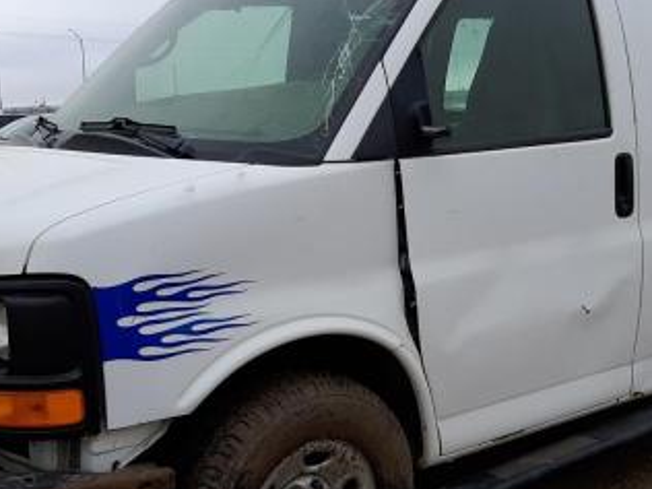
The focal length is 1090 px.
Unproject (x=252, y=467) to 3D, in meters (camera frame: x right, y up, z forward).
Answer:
(-0.19, -0.60, 2.90)

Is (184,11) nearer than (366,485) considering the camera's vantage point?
No

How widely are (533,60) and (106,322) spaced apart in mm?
1745

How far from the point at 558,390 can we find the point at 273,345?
121 centimetres

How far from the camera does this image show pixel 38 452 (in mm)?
2810

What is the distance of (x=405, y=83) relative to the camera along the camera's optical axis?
3.24 meters

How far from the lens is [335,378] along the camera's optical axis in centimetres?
313

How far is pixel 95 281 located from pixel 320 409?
743 millimetres

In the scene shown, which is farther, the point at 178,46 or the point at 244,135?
the point at 178,46

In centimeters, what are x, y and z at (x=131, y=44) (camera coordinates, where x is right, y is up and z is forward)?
(-73, 75, 419)

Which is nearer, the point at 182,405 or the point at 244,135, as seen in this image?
the point at 182,405

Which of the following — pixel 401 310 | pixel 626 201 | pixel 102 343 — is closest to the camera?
pixel 102 343

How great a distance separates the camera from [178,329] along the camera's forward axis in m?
2.77

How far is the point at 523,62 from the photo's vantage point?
360 cm

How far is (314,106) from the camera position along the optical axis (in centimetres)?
324

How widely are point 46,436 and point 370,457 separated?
957mm

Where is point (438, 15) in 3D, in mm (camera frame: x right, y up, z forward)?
(347, 702, 3359)

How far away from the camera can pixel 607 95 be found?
12.4 ft

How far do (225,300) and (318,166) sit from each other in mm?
481

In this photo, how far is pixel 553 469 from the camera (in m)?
3.53

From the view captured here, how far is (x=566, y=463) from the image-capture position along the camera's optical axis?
357 cm

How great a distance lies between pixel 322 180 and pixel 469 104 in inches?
26.1

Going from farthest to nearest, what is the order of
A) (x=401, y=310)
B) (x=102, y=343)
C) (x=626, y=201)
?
(x=626, y=201)
(x=401, y=310)
(x=102, y=343)
